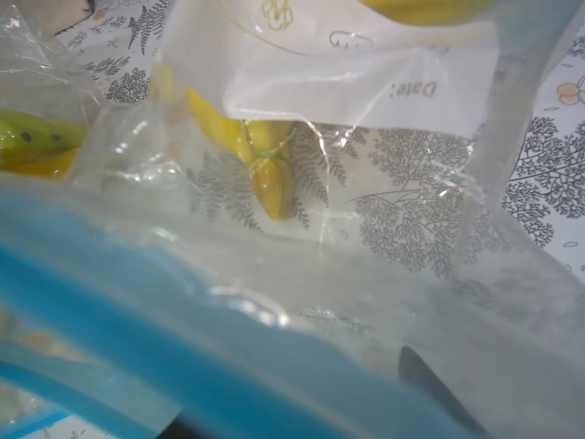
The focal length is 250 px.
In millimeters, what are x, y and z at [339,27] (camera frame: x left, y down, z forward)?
(-19, -72, 98)

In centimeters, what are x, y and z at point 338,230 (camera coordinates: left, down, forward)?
(-3.1, 0.7, 16.0)

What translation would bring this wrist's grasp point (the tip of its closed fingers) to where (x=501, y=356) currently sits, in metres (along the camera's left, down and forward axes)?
(-0.095, 0.014, 0.019)

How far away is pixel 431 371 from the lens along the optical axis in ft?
0.404

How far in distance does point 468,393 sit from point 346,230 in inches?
4.02

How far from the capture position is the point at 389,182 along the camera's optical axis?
0.516ft

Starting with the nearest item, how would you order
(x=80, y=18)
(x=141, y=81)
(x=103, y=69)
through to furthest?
(x=141, y=81), (x=103, y=69), (x=80, y=18)

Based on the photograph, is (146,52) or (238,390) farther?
(146,52)

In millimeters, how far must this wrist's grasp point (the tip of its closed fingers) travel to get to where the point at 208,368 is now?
50

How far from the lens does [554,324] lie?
0.109 meters

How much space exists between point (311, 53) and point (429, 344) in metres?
0.148

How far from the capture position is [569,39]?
144 millimetres

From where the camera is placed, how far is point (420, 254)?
13.9 centimetres

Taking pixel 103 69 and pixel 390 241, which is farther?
pixel 103 69

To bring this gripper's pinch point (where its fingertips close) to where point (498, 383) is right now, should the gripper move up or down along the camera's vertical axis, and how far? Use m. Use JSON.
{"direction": "down", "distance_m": 0.025}

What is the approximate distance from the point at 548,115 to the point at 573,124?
0.046 ft

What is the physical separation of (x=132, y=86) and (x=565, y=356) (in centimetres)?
39.3

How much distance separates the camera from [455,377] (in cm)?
11.9

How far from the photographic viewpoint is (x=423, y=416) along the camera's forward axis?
72 mm

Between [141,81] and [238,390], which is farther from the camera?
[141,81]

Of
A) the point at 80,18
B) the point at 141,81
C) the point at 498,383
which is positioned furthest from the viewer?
the point at 80,18

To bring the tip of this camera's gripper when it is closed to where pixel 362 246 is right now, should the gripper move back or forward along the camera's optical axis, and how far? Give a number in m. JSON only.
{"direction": "forward", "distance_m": 0.058}

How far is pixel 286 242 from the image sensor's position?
17.0 cm

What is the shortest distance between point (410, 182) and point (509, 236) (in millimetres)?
61

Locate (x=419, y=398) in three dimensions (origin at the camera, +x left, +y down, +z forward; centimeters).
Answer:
(-4.1, 5.3, 7.4)

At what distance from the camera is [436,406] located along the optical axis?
0.211 ft

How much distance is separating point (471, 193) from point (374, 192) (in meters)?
0.058
